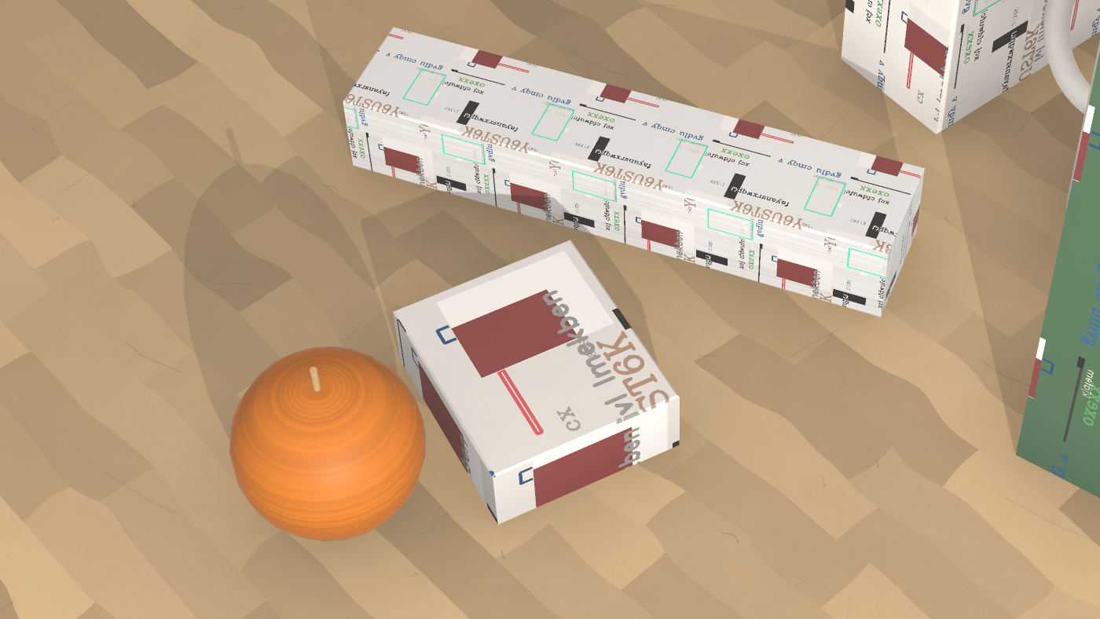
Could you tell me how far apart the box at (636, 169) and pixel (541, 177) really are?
3.9 centimeters

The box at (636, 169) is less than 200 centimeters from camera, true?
Yes

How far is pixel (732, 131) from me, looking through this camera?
82.6 centimeters

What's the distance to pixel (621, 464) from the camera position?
77.0 centimeters

